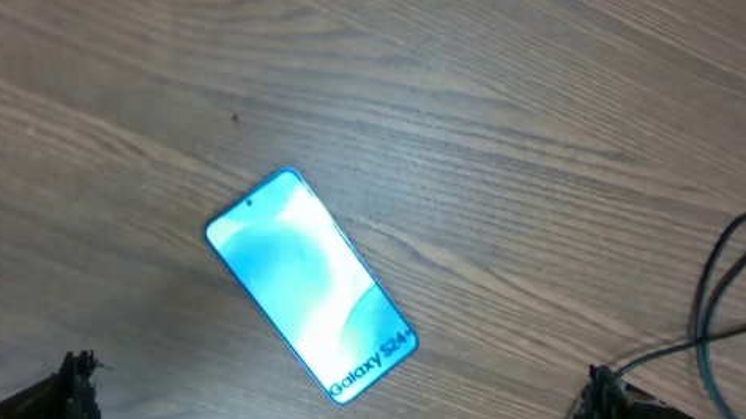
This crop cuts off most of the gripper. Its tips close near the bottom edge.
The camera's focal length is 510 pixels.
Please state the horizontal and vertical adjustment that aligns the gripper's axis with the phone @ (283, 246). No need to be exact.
Left 4 cm / down 10 cm

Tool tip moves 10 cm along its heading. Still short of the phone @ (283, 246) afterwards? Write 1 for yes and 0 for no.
1

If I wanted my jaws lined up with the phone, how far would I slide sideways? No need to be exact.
Left 4 cm

